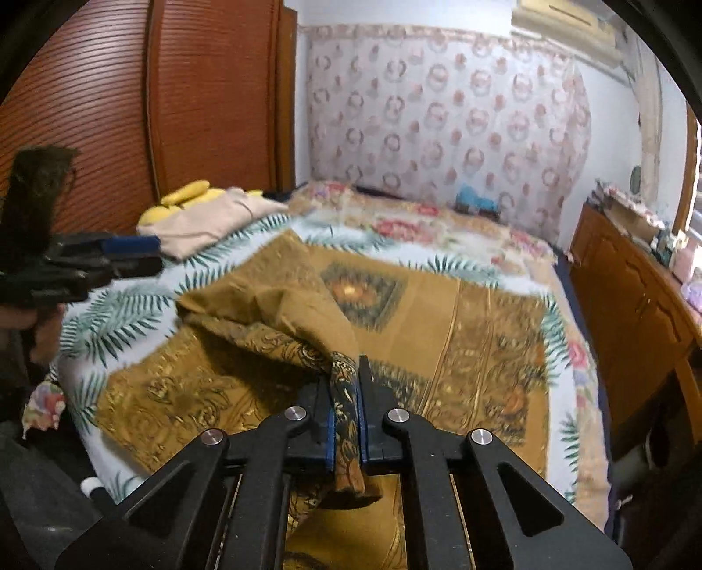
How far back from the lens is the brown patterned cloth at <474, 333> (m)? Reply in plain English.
About 0.241 m.
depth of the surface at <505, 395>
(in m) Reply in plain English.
I'd say 0.184 m.
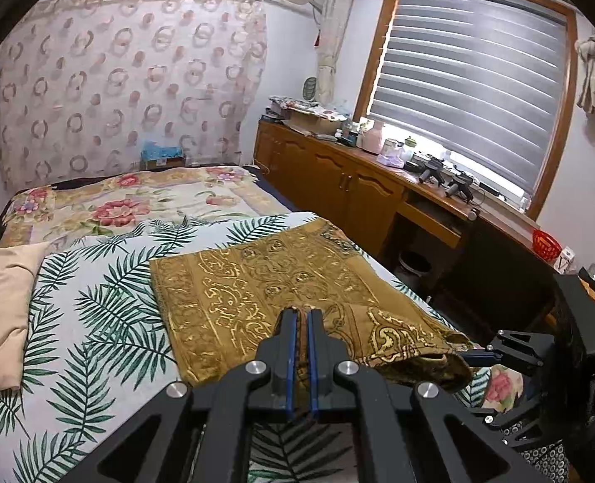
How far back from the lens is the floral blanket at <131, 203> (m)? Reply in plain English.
About 0.944 m.
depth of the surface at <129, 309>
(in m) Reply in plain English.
I'd say 0.244 m.
